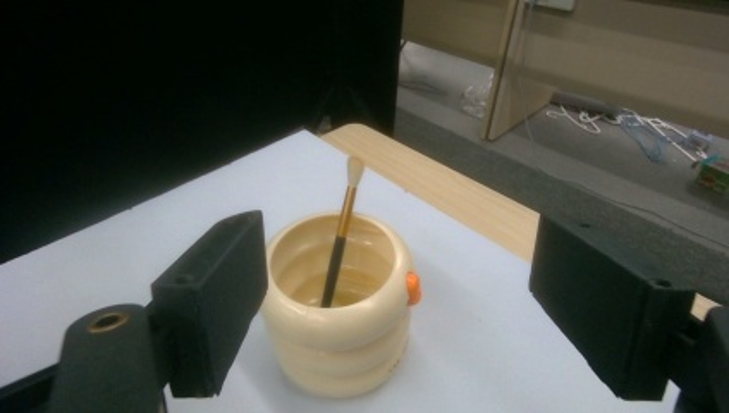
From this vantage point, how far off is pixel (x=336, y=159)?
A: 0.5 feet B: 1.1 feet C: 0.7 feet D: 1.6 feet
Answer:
D
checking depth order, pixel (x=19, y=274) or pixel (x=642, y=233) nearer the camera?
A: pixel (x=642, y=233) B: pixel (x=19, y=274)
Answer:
B
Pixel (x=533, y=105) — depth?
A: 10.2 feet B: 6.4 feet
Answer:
B
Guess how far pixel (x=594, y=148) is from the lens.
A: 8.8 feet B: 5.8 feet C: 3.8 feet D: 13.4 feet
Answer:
B
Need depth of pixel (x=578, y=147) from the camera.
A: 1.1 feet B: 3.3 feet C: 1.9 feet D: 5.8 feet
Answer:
D
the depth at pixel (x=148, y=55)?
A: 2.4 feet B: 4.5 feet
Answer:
A
